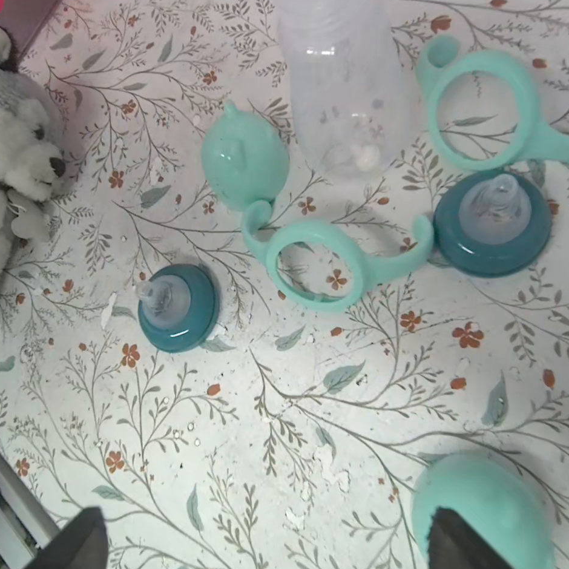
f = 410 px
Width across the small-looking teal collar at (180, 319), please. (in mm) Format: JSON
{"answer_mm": 62}
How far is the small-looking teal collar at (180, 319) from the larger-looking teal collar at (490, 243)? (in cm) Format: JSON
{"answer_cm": 21.5}
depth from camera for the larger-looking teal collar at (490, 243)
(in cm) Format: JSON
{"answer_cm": 24.8}
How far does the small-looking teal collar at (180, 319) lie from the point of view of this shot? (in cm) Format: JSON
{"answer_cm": 30.6}
